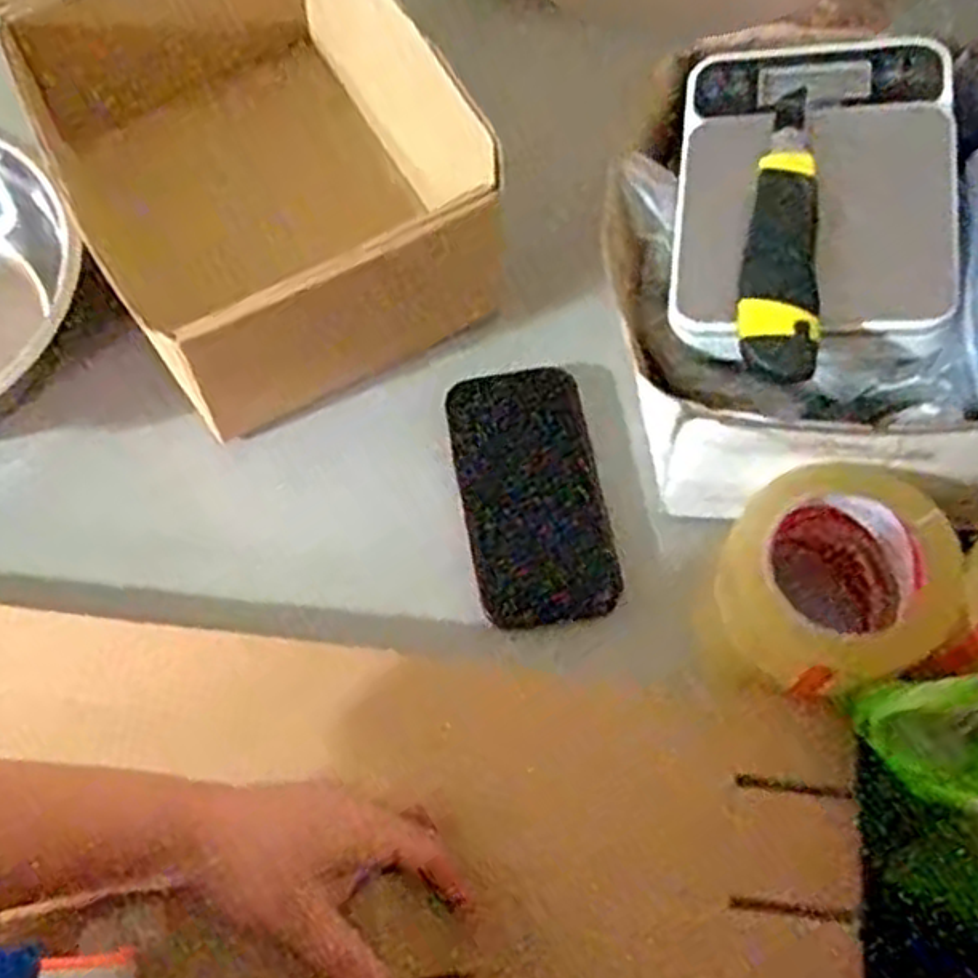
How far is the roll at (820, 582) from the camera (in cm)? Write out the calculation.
Edge pixels: (710, 583), (963, 582)
Real size across the line of sight ≈ 13.1 cm
Size in pixels = √((963 - 710)² + (583 - 582)²) = 253 px
Focal length ≈ 1020 px
Depth = focal length × real size / size in pixels = 1020 × 13.1 / 253 = 52.8 cm
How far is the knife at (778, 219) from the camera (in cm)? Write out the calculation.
Edge pixels: (782, 98), (782, 384)
Real size across the line of sight ≈ 15.2 cm
Size in pixels = 384 - 98 = 286 px
Depth = focal length × real size / size in pixels = 1020 × 15.2 / 286 = 54.2 cm
